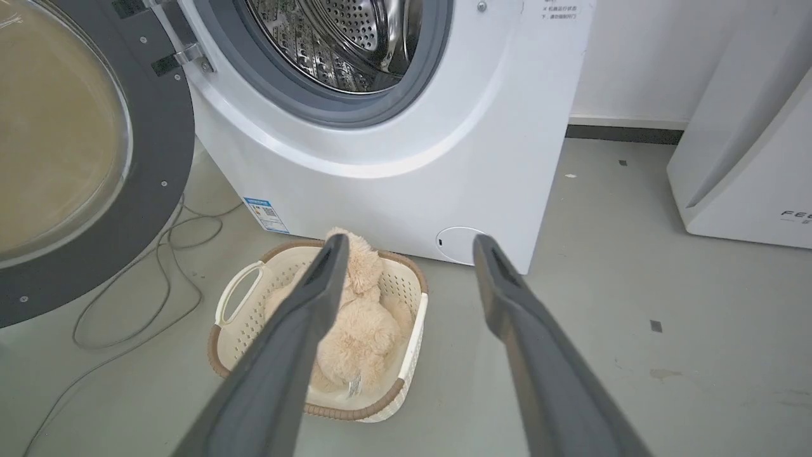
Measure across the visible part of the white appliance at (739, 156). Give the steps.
Actual span ≈ 38.2 cm
Edges: (739, 25), (739, 240)
Span in pixels = 240 - 25 = 215 px
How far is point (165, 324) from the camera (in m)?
0.668
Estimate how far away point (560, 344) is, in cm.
7.3
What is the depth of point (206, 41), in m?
0.440
